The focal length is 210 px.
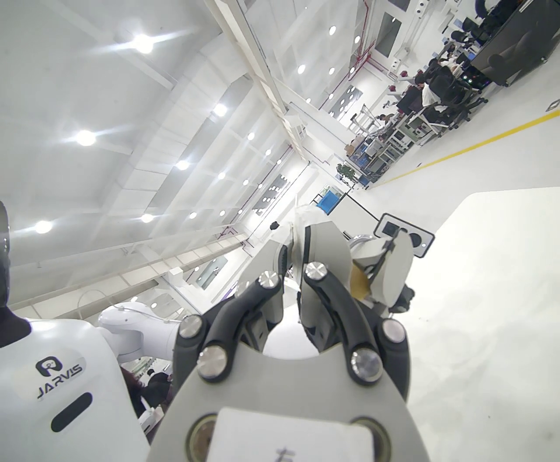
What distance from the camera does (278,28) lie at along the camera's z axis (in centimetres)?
325.3

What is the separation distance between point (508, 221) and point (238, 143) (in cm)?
477.2

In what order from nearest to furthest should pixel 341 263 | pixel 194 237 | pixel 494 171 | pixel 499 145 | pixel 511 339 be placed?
pixel 341 263
pixel 511 339
pixel 494 171
pixel 499 145
pixel 194 237

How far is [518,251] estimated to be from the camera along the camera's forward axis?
0.335 metres

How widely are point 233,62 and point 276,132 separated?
2.762 meters

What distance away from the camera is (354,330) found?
0.230 feet

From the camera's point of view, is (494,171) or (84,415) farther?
(494,171)

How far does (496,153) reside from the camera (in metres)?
2.111

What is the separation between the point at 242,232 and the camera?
6.724 metres

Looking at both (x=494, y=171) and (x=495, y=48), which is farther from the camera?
(x=495, y=48)

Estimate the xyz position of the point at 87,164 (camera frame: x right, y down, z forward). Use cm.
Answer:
(-253.0, -72.0, 245.4)

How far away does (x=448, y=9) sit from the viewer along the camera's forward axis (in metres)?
3.163

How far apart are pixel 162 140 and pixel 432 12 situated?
6213 mm

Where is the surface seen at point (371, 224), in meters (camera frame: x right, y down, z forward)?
(1.007, 0.037, 2.440)

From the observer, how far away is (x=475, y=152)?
257.9 cm

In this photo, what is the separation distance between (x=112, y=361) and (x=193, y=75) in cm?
336.5

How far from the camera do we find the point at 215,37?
267.6cm
